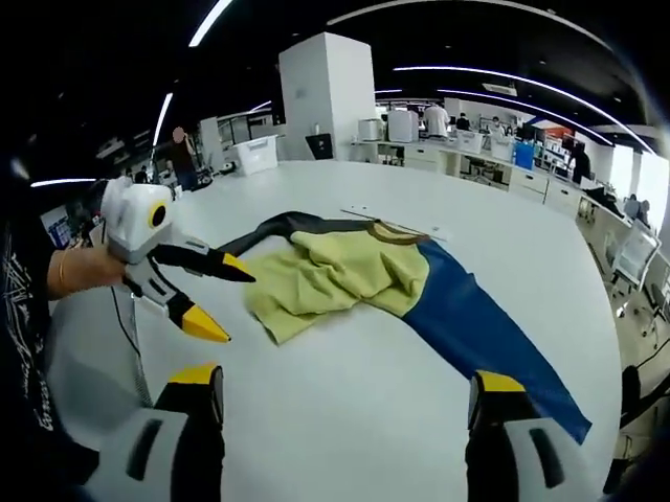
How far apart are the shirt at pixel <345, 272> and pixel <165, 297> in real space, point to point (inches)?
8.8 in
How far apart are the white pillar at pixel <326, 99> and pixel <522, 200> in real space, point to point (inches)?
103.5 in
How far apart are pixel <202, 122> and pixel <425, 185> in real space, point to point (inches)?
251.8 in
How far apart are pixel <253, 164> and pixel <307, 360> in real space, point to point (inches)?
52.2 in
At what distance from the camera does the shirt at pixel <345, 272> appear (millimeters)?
302 mm
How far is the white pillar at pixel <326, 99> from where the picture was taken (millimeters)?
2197 mm
